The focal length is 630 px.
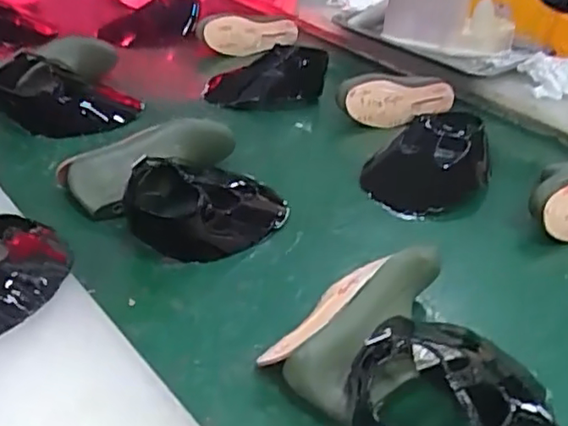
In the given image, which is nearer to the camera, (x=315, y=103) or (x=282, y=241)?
(x=282, y=241)

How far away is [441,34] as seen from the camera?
3.909ft

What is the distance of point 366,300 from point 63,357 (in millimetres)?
272

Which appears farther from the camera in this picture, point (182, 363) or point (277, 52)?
point (277, 52)

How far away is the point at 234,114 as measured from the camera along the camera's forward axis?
1.109 metres

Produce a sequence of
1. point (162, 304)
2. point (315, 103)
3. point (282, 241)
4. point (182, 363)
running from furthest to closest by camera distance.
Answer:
point (315, 103) → point (282, 241) → point (162, 304) → point (182, 363)

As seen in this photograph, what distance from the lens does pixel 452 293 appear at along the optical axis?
69.4cm

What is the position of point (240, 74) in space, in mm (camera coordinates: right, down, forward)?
(-82, -257, 1188)

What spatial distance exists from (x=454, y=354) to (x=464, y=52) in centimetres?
74.0

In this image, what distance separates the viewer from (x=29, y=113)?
3.169 ft

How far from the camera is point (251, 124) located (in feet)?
3.684

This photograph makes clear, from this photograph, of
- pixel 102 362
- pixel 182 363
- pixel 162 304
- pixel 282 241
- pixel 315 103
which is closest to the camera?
pixel 102 362

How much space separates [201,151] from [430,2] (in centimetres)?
55.9

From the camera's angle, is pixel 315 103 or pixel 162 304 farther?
pixel 315 103

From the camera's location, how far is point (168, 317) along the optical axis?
630 mm

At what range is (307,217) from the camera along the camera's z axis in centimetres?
82.2

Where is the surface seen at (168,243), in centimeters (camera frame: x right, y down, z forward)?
(-13.5, 3.6, 73.3)

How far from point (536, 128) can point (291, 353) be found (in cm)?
70.2

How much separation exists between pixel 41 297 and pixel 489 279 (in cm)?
48.8

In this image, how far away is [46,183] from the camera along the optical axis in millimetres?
934

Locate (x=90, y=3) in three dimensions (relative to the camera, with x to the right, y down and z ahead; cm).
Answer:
(-39.6, -42.7, 129.2)

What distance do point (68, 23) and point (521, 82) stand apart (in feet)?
3.037

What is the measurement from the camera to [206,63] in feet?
4.540
